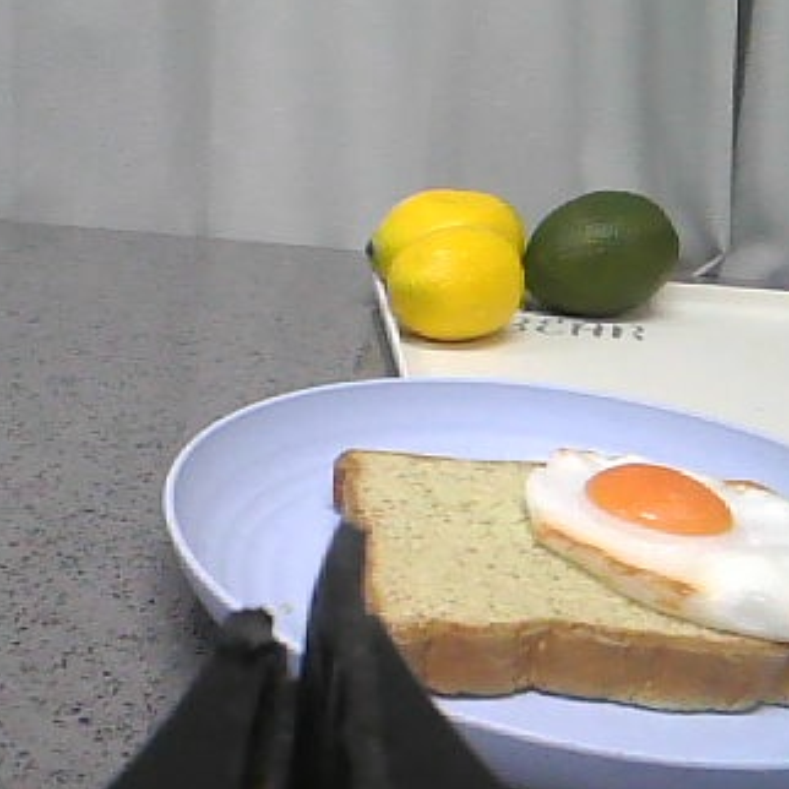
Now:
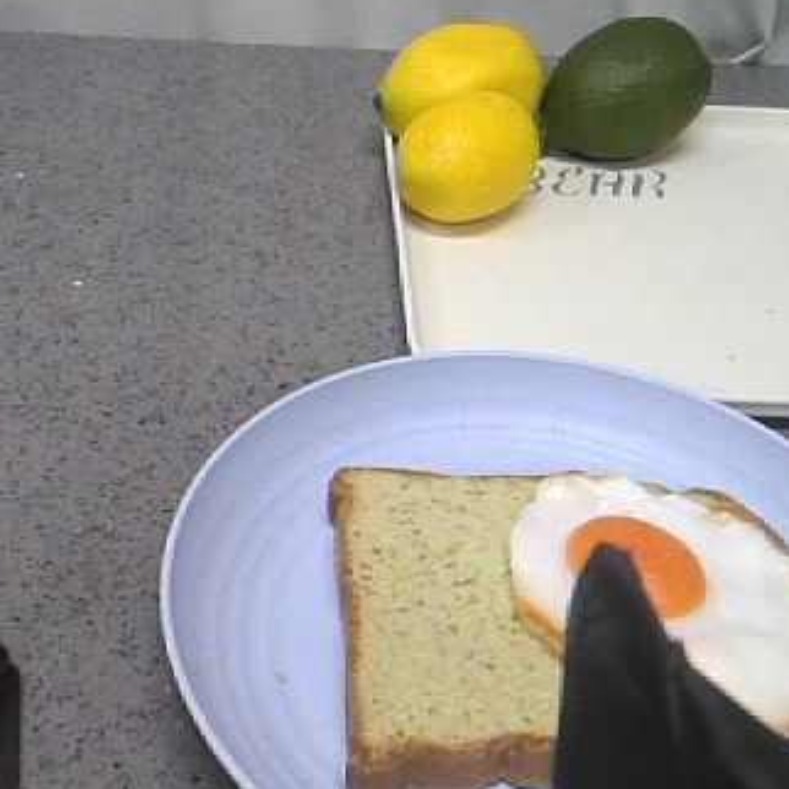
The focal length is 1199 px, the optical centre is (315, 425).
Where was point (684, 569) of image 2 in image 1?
[709, 504]
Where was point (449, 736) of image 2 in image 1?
[474, 619]
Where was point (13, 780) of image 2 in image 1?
on the gripper
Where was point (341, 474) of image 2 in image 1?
[347, 453]
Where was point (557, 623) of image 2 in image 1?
[581, 537]
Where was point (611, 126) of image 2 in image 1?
[588, 276]
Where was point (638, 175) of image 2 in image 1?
[616, 326]
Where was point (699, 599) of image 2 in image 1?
[727, 526]
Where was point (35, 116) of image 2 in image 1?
[42, 266]
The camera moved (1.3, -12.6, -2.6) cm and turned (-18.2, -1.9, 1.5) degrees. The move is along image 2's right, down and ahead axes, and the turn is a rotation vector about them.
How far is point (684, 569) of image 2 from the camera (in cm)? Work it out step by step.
Same point in image 1: (709, 504)
Lens distortion: small
Corrected for the turn = (709, 504) rotated by (18.2, 1.9, -1.5) degrees = (764, 104)
Parallax in y = 104 - 569 = -465 px
Pixels from centre = 104 - 425 = -321 px
Depth = (focal length * move down - pixels from centre * move ahead) / parallax = (1199 * (-12.6) - (-321) * (-2.6)) / (-465) = (-15107.4 - 834.6) / (-465) = -15942 / (-465) = 34.3 cm
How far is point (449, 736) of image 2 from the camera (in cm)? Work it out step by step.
Same point in image 1: (474, 619)
Lens distortion: small
Corrected for the turn = (474, 619) rotated by (18.2, 1.9, -1.5) degrees = (515, 230)
Parallax in y = 230 - 736 = -506 px
Pixels from centre = 230 - 425 = -195 px
Depth = (focal length * move down - pixels from centre * move ahead) / parallax = (1199 * (-12.6) - (-195) * (-2.6)) / (-506) = (-15107.4 - 507) / (-506) = -15614.4 / (-506) = 30.9 cm
